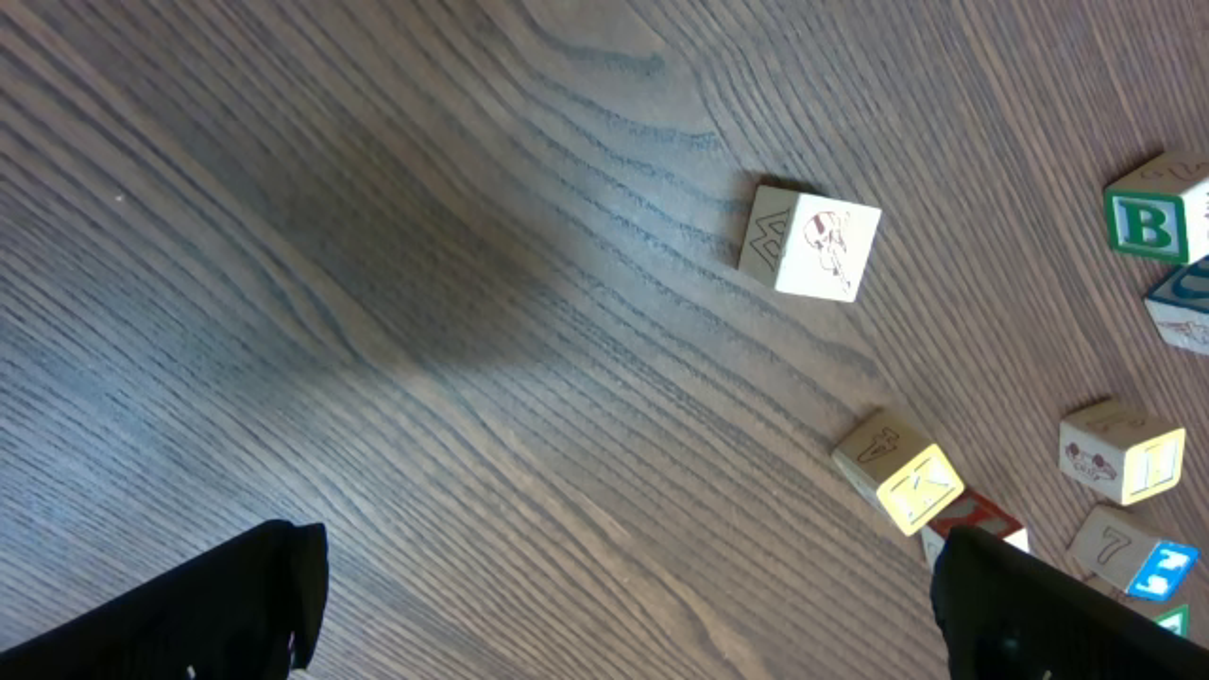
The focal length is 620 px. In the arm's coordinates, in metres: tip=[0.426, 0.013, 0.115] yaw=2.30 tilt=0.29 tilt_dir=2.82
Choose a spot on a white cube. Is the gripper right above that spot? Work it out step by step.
White cube: at (807, 242)
Going straight down, the gripper lands at: (514, 333)
Error right in the image ≈ 0.086 m
Error up in the image ≈ 0.033 m
Image right, in the arm's axes = (cos(yaw), sin(yaw)) = (cos(2.30), sin(2.30)) = (-0.666, 0.746)
Image up, in the arm's axes = (-sin(yaw), cos(yaw)) = (-0.746, -0.666)
Move = error right × image right + error up × image up = 0.086 × (-0.666, 0.746) + 0.033 × (-0.746, -0.666) = (-0.082, 0.042) m
Target = tip + move = (0.426, 0.013) + (-0.082, 0.042) = (0.344, 0.055) m
Distance to move = √((-0.082)² + 0.042²) = 0.092 m
Lined up (within 0.02 m)? 0.092 ≥ 0.02, so no
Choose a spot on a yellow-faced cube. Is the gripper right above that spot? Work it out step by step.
Yellow-faced cube: at (896, 469)
Going straight down, the gripper lands at: (514, 333)
Error right in the image ≈ 0.134 m
Error up in the image ≈ -0.051 m
Image right, in the arm's axes = (cos(yaw), sin(yaw)) = (cos(2.30), sin(2.30)) = (-0.666, 0.746)
Image up, in the arm's axes = (-sin(yaw), cos(yaw)) = (-0.746, -0.666)
Move = error right × image right + error up × image up = 0.134 × (-0.666, 0.746) + (-0.051) × (-0.746, -0.666) = (-0.051, 0.134) m
Target = tip + move = (0.426, 0.013) + (-0.051, 0.134) = (0.375, 0.147) m
Distance to move = √((-0.051)² + 0.134²) = 0.143 m
Lined up (within 0.02 m)? 0.143 ≥ 0.02, so no
